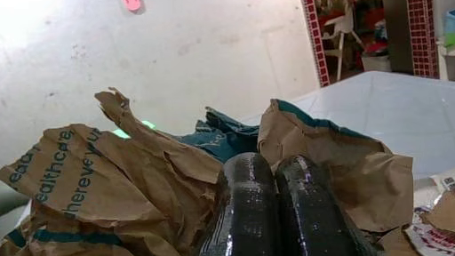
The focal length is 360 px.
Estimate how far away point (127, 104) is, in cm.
12.7
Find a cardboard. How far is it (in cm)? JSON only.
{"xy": [371, 178], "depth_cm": 11.9}
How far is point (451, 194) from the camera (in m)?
0.32
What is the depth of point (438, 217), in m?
0.29
